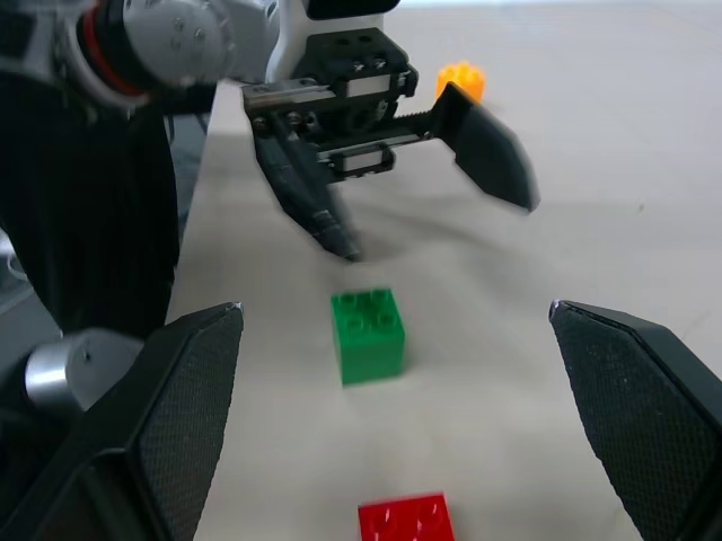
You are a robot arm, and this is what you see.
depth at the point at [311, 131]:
21.3 cm.
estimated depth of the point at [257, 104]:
19.0 cm.
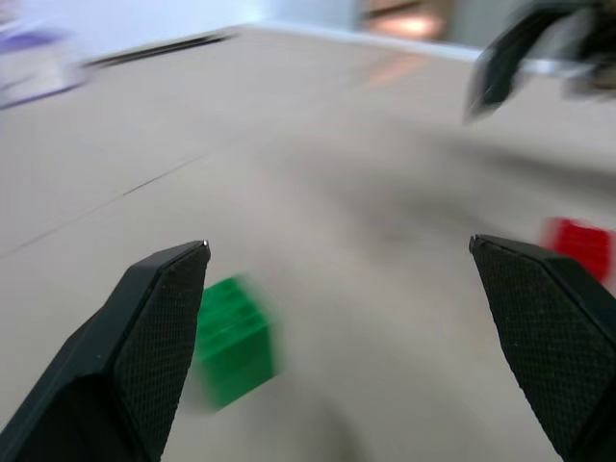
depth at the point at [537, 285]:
7.5 cm.
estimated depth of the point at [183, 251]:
8.8 cm.
